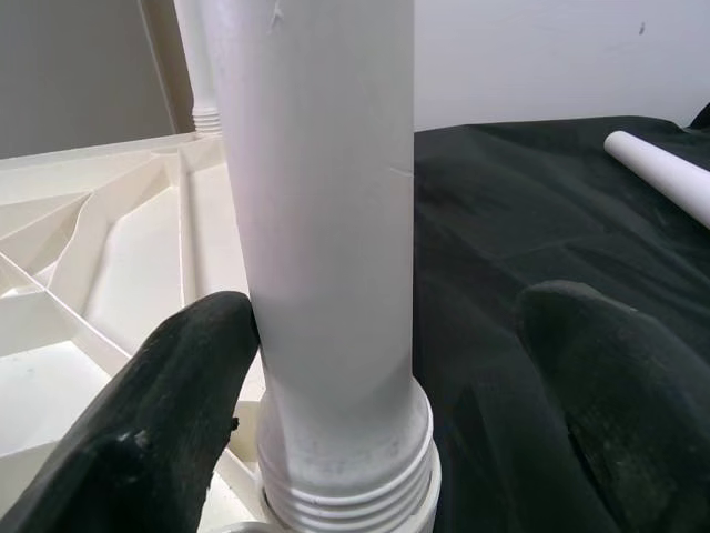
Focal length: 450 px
The depth gap between the surface at x=571, y=190 and the farther surface at x=543, y=156 is 6.7 centimetres.
The estimated distance from the surface at x=683, y=237 to the surface at x=571, y=190 is 8.7 centimetres.
The scene depth at the surface at x=683, y=237 is 28.0 centimetres.
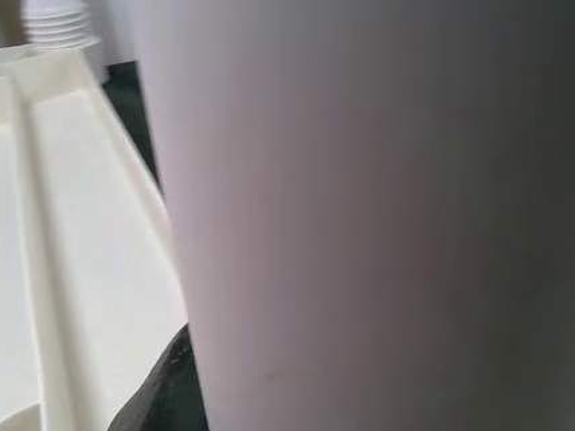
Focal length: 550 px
The estimated distance from the surface at x=132, y=424 to the surface at x=323, y=177 is 3.7 centimetres.
The scene depth at the surface at x=132, y=424 is 6.1 centimetres.
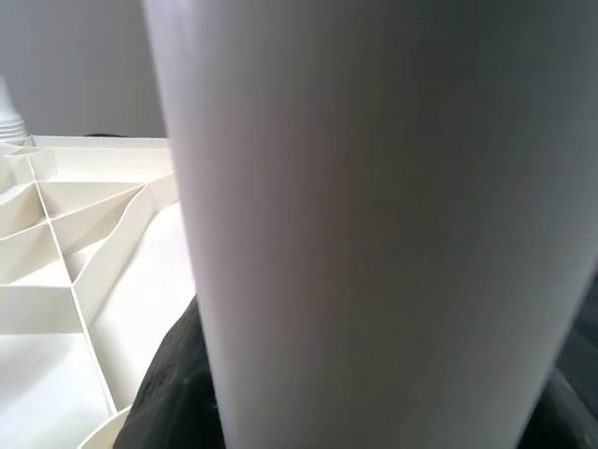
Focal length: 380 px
The estimated distance from the surface at x=192, y=398 to the surface at x=236, y=21 is 5.6 centimetres.
The scene depth at the surface at x=192, y=66 is 4.8 centimetres.
